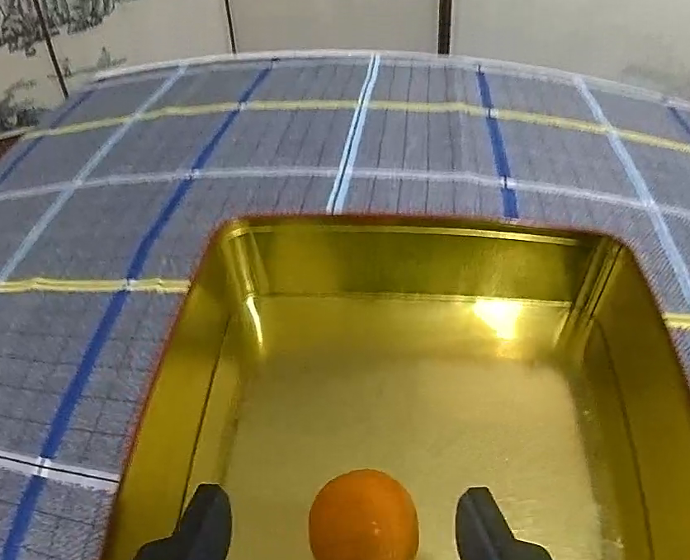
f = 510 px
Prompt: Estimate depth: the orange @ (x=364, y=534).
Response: 0.129 metres

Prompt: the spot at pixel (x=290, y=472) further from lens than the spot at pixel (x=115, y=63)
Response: No

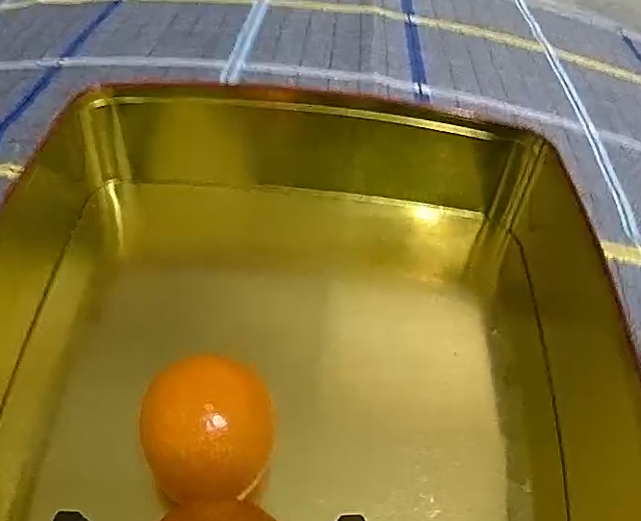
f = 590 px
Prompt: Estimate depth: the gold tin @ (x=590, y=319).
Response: 0.164 metres

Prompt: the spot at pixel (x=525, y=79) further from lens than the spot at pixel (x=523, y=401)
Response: Yes

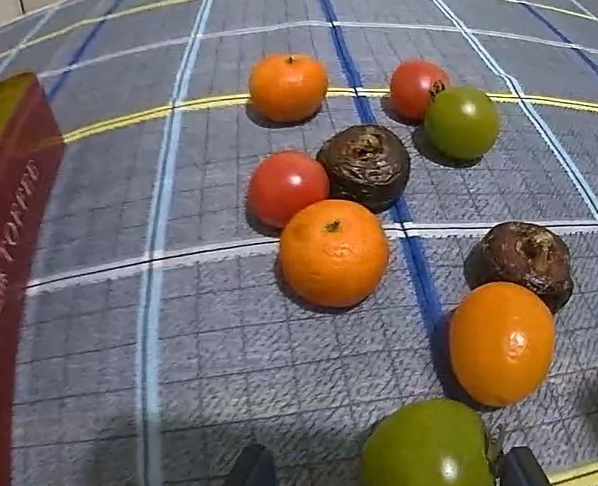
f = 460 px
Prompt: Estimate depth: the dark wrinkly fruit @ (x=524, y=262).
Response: 0.142 metres

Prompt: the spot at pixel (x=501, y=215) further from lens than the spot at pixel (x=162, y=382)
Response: Yes

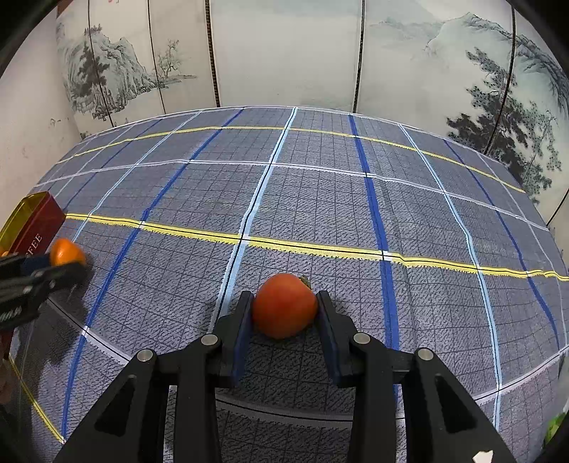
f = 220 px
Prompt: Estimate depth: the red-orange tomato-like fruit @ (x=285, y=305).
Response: 0.098 metres

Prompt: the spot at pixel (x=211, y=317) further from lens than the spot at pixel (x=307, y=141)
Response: No

